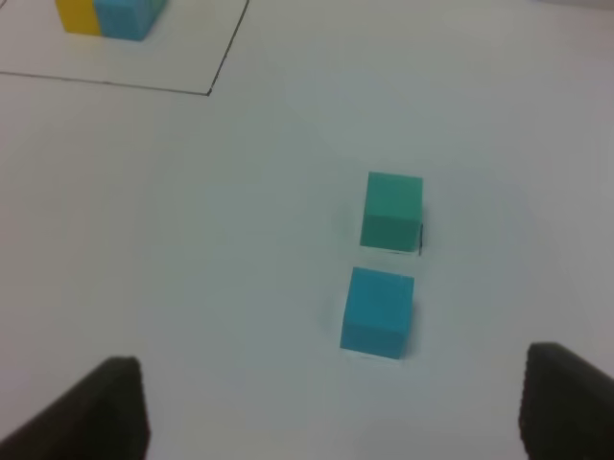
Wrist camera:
Prompt: Please check if the fingers are aligned to the blue block at (378, 307) within 5 cm. Answer yes or no.
Response: no

Prompt: What about the teal-green cube at (393, 205), within 64 cm of the jaw tips? Answer yes or no.
Response: yes

Prompt: Along the tool's pointing axis, how far past the tip is the blue block at (378, 307) in centimeters? Leave out the unit.
Response: 21.4

